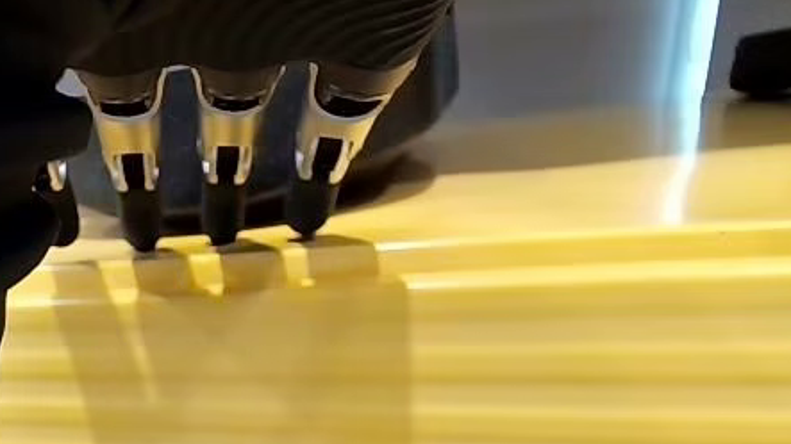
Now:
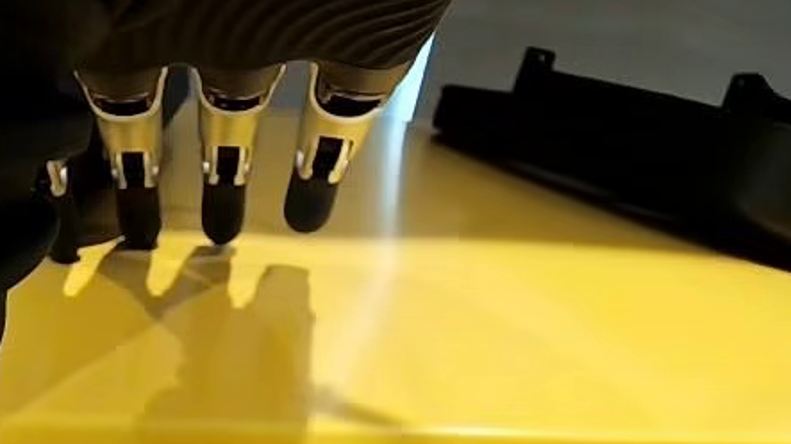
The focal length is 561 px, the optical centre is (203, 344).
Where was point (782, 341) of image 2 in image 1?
out of view
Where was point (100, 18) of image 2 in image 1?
on the gripper
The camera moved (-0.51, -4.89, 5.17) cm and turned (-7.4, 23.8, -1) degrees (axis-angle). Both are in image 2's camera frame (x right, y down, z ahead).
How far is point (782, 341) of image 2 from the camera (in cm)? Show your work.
In image 1: out of view, so can't triangulate
Estimated depth ≈ 17.2 cm
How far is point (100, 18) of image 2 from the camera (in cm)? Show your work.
In image 1: it moves with the camera, so can't triangulate
Estimated depth ≈ 5.3 cm
